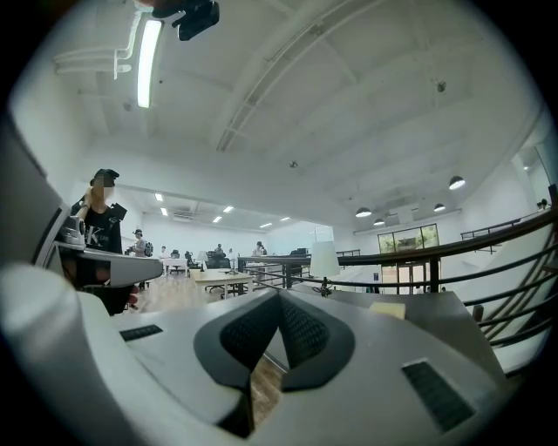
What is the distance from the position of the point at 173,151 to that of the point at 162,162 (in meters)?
0.349

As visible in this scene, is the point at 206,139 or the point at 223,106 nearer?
the point at 223,106

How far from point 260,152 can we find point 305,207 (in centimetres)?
222.5

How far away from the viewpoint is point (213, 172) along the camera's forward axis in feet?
8.594

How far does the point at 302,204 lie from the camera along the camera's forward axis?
13.886 ft

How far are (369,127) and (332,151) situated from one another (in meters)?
1.096

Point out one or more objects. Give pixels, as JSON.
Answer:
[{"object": "lamp", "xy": [325, 260]}]

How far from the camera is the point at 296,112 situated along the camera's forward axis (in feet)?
6.889

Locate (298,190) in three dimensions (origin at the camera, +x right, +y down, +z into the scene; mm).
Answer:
(630, -1043, 4190)

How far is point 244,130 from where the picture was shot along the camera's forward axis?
244.4cm

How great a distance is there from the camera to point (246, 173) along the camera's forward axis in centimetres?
312.7

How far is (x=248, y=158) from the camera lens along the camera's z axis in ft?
10.476

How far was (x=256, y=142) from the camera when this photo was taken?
2820 millimetres

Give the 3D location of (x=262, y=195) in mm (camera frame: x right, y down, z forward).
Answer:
(-432, -702, 3391)

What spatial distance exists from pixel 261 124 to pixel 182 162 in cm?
181.8

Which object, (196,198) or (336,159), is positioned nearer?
(196,198)

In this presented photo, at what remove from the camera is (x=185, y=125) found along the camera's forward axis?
1.930 metres

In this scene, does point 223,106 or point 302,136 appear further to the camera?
point 302,136
